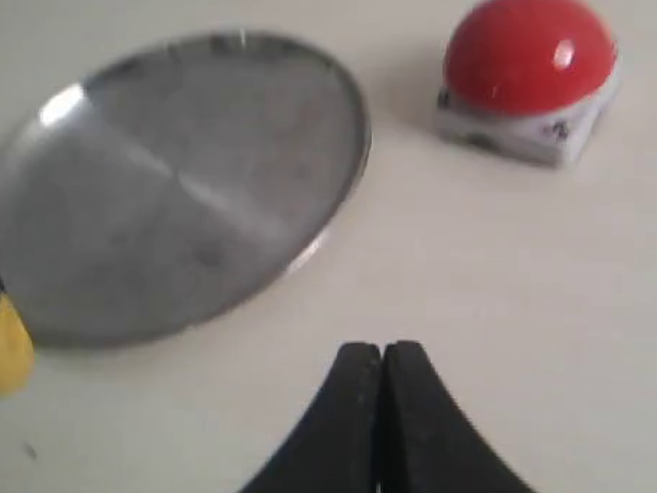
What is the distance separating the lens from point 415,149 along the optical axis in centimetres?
41.6

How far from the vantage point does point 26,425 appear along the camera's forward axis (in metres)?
0.38

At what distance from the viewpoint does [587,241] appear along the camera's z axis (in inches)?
13.60

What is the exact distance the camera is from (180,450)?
1.132 feet

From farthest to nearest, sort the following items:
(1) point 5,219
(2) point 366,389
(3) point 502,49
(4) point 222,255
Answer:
(1) point 5,219
(4) point 222,255
(3) point 502,49
(2) point 366,389

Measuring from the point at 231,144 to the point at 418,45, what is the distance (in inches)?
5.66

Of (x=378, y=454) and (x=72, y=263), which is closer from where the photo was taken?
(x=378, y=454)

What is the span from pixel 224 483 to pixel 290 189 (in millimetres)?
169

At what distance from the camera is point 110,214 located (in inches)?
17.86

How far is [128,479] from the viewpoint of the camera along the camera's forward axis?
345mm

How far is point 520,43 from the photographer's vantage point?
34.7cm

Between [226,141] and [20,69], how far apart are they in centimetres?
23.7

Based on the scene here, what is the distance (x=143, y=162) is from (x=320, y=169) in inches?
5.01

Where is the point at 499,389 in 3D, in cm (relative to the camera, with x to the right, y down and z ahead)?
(7.5, 6.3, 31.5)

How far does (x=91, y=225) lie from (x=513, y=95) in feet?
0.88

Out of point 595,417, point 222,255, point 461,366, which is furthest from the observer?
point 222,255

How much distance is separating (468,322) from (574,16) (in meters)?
0.16

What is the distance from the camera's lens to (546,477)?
0.29 m

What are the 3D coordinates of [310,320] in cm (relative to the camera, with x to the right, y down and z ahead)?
(-0.9, 3.8, 36.6)

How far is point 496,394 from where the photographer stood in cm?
31.4

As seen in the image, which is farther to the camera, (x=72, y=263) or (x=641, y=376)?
(x=72, y=263)

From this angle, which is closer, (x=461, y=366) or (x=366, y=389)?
(x=366, y=389)

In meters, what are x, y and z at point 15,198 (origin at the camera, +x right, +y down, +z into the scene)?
(-0.203, -0.032, 0.481)
